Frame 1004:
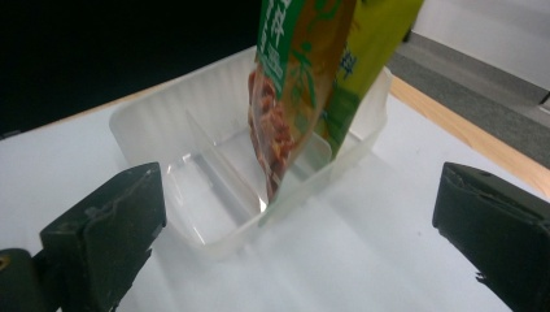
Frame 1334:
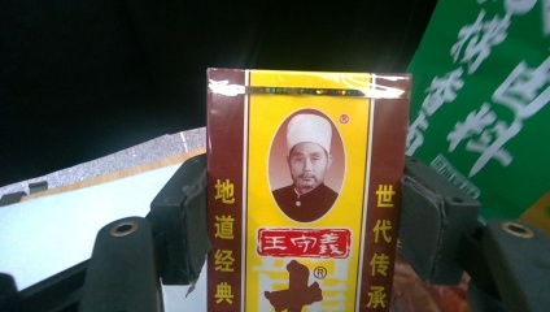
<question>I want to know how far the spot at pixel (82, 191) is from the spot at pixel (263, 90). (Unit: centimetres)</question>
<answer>30.5 cm</answer>
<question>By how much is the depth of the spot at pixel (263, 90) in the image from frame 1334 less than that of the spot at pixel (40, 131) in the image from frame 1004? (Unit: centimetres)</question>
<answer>28.5 cm</answer>
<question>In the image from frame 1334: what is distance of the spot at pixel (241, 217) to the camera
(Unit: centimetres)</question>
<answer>8.5 cm</answer>
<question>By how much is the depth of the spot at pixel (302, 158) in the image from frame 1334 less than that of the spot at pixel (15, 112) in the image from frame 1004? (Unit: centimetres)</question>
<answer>95.8 cm</answer>
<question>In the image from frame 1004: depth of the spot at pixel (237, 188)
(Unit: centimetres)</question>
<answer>28.9 cm</answer>
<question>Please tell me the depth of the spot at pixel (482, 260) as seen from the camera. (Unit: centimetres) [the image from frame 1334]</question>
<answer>6.1 cm</answer>
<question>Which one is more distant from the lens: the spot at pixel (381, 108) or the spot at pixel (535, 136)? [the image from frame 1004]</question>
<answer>The spot at pixel (535, 136)</answer>
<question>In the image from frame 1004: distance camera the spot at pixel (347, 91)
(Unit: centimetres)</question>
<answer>21.4 cm</answer>
